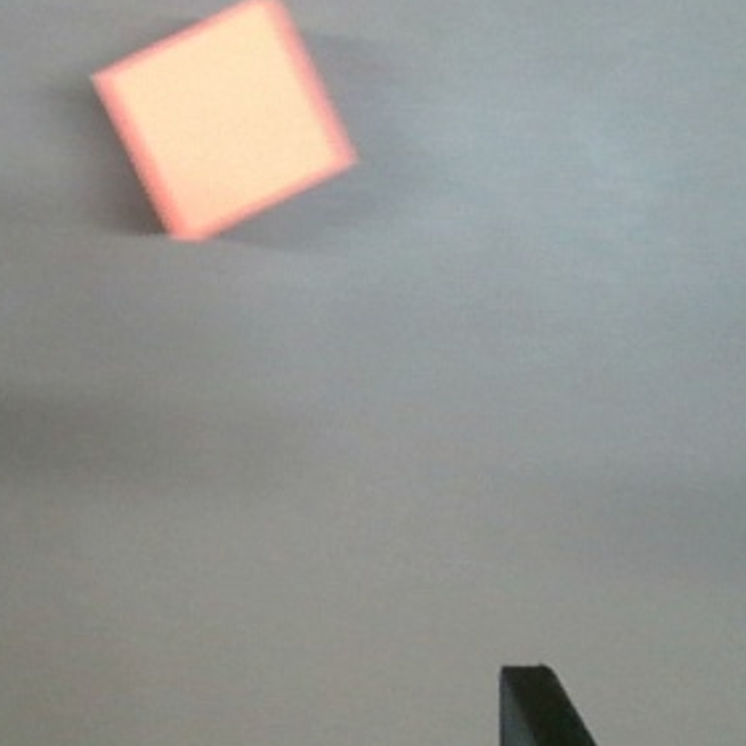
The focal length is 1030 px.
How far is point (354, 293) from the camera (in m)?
0.41
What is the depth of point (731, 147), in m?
0.41
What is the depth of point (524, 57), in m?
0.40
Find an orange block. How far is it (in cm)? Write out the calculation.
Pixel: (224, 115)
Endpoints: (133, 164), (317, 74)
Span in pixels = sqrt((317 - 133)**2 + (164 - 74)**2) = 205 px
True span ~ 6.5 cm
Distance = focal length * true span / span in pixels = 1030 * 6.5 / 205 = 32.7 cm
